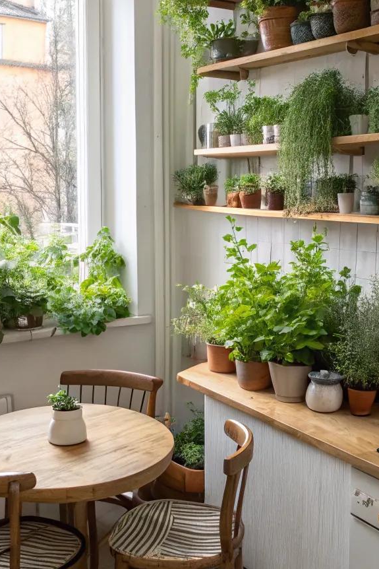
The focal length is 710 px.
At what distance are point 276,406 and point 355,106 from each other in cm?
110

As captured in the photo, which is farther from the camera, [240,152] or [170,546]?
[240,152]

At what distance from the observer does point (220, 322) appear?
270 cm

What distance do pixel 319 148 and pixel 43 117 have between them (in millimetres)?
1495

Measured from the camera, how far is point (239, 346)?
2.61 m

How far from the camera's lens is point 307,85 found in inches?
101

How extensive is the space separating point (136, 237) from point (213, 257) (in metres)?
0.39

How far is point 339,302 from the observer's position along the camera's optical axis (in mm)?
2543

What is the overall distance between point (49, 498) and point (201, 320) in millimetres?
1222

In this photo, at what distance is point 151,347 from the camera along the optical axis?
3.55 m

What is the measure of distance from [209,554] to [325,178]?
1.35m

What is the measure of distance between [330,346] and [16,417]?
118 centimetres

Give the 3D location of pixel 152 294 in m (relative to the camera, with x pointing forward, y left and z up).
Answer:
(3.53, 0.18, -0.05)

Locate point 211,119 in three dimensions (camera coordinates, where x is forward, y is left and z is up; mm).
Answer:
(3357, -103, 782)

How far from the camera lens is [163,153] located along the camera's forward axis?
3.46 m

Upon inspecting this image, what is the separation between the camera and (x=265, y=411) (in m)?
2.39

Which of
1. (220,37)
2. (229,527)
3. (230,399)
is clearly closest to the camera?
(229,527)

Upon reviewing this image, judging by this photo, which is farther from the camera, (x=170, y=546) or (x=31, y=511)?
(x=31, y=511)

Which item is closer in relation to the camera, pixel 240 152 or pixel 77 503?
pixel 77 503

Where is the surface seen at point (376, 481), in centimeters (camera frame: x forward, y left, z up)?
(195, -52, -55)

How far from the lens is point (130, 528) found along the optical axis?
2326mm

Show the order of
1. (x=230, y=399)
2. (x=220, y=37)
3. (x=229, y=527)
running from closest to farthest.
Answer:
(x=229, y=527), (x=230, y=399), (x=220, y=37)

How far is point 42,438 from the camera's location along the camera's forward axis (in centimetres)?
241
